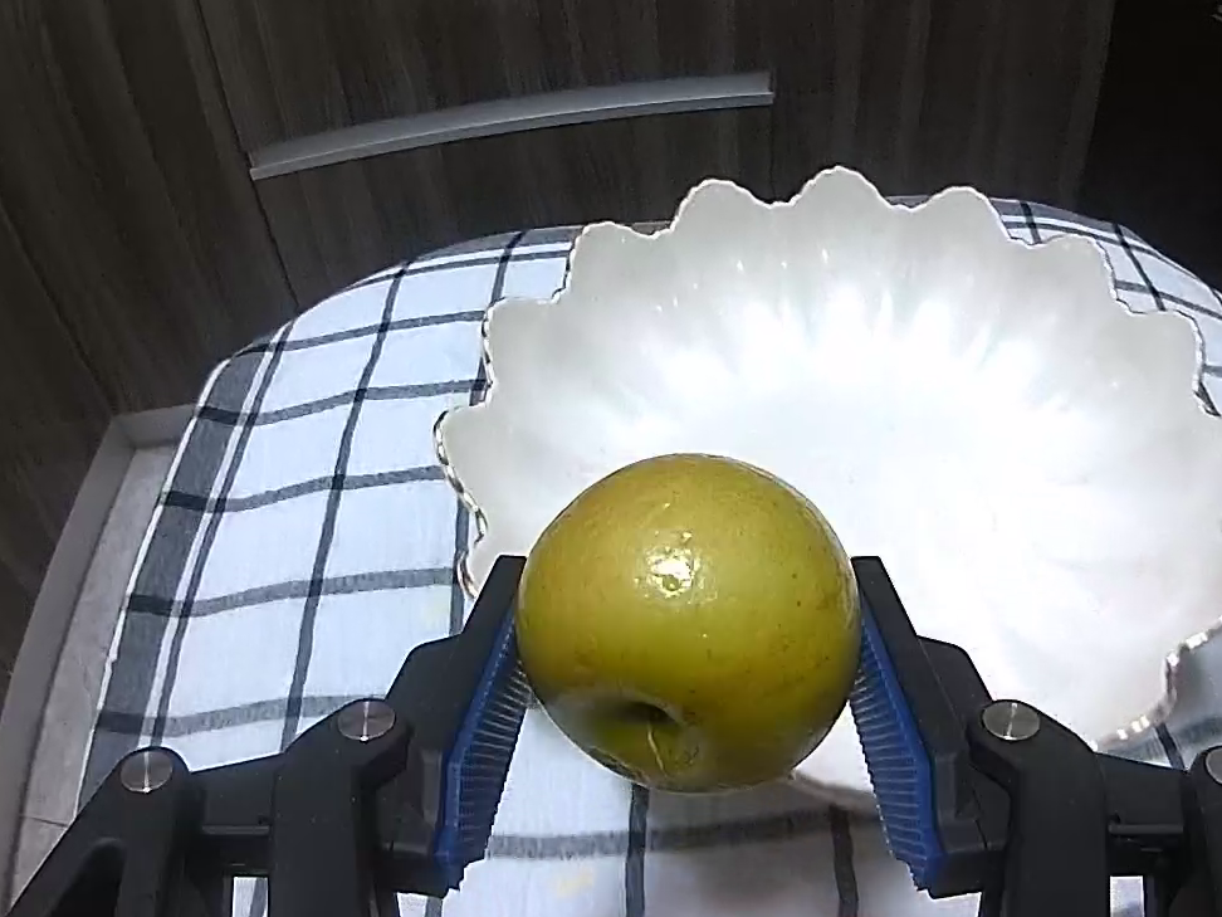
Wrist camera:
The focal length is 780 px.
Does the left side of the frame lie nearer to the white scalloped bowl at (1006,433) than the right side does?
=> No
Is the blue-and-white checked cloth at (307,535) closer to the right or left edge of the photo?
=> Left
